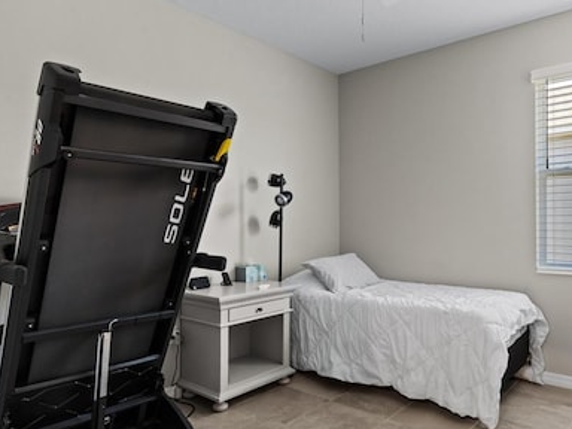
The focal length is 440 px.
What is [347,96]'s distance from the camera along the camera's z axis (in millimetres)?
4524

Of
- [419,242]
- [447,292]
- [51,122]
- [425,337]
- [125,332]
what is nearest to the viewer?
[51,122]

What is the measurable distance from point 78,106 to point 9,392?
1193 millimetres

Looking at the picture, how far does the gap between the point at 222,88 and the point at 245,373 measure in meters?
2.16

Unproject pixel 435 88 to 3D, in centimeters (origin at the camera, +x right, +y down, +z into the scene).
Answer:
(134, -111, 380)

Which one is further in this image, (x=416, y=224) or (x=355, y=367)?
(x=416, y=224)

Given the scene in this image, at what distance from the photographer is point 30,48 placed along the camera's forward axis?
2619mm

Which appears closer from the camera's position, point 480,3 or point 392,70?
point 480,3

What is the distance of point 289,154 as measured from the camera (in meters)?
4.05

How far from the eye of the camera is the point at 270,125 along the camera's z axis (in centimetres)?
387

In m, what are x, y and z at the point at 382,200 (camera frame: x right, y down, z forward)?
(0.95, -0.13, 4.20)

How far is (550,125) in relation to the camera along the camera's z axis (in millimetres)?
3175

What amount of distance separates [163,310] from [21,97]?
4.73 feet

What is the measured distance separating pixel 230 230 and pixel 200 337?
2.99 ft

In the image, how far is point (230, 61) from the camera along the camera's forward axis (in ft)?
11.8

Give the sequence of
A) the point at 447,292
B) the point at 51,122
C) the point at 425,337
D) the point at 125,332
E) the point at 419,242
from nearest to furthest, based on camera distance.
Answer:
the point at 51,122 < the point at 125,332 < the point at 425,337 < the point at 447,292 < the point at 419,242

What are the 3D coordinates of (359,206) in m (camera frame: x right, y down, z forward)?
(0.76, -0.08, 4.39)

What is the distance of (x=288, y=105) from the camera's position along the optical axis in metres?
4.06

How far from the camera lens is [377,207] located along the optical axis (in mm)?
4233

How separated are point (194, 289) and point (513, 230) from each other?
2477 millimetres

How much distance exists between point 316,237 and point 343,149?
99 cm

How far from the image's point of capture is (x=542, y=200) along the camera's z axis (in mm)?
3190

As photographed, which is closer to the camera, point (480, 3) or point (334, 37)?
point (480, 3)
